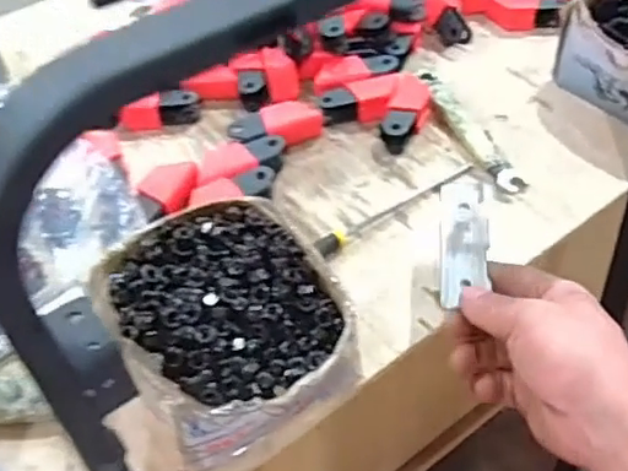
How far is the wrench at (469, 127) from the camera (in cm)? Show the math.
Edges: (418, 71), (521, 192)
Actual span parallel to the image plane: about 14.6 cm
Apparent span = sqrt((521 - 418)^2 + (192 - 71)^2) = 159 px
Focal length: about 730 px
Depth = focal length * actual span / apparent span = 730 * 14.6 / 159 = 67.0 cm
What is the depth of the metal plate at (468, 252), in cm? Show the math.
Edges: (457, 179), (457, 308)
Actual span parallel to the image plane: about 9.2 cm
Apparent span = 308 - 179 = 129 px
Depth = focal length * actual span / apparent span = 730 * 9.2 / 129 = 52.1 cm
